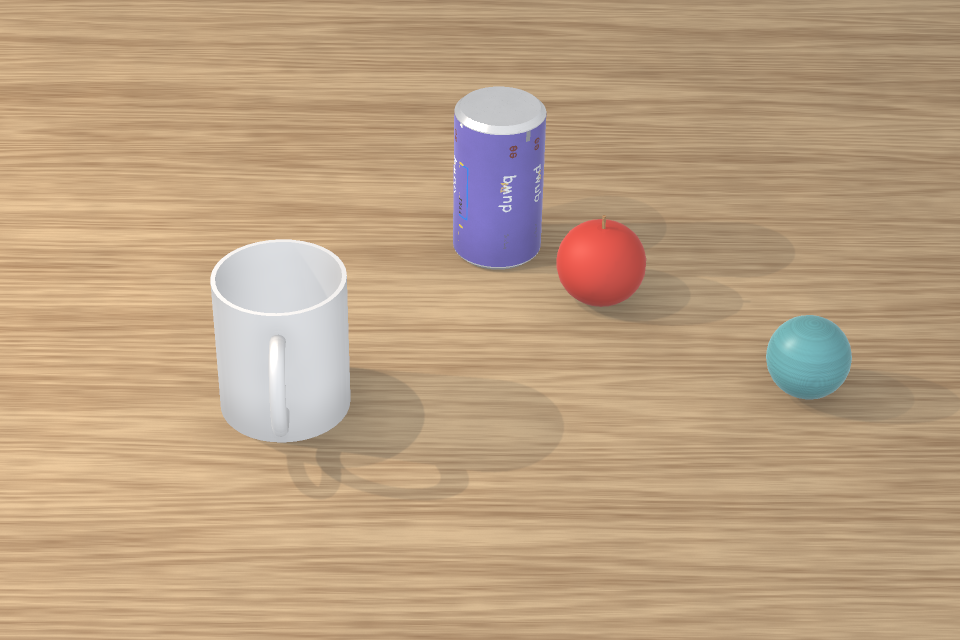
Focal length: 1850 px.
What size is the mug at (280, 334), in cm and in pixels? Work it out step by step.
Real size: about 13.7 cm
Edge pixels: (277, 240), (285, 441)
Apparent size = sqrt((285 - 277)^2 + (441 - 240)^2) = 201 px
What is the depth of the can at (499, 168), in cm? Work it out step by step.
Real size: about 13.3 cm
Edge pixels: (498, 269), (500, 87)
Apparent size = sqrt((500 - 498)^2 + (269 - 87)^2) = 182 px
Distance = focal length * real size / apparent size = 1850 * 13.3 / 182 = 135.2 cm
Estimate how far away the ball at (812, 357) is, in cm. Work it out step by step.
Real size: about 5.6 cm
Edge pixels: (766, 357), (851, 357)
Apparent size = 851 - 766 = 85 px
Distance = focal length * real size / apparent size = 1850 * 5.6 / 85 = 121.9 cm
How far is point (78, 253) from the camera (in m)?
1.379
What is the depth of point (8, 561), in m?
1.108
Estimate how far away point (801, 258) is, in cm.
139.0
